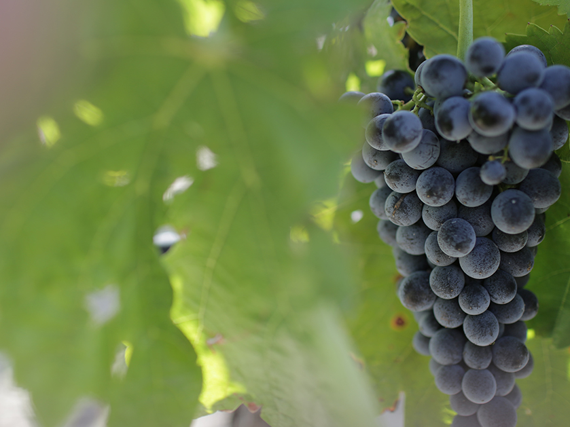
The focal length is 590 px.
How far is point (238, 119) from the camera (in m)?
0.156
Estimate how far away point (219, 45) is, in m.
0.150
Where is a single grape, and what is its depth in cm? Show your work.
Pixel: (520, 72)
Edges: (496, 84), (541, 62)
Apparent size = √((541 − 496)² + (84 − 62)²) = 50 px
True size ≈ 1.6 cm
Distance = focal length × true size / apparent size = 590 × 1.6 / 50 = 18.9 cm
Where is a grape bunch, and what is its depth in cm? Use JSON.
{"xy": [469, 210], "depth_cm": 21.9}
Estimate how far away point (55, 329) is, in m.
0.171
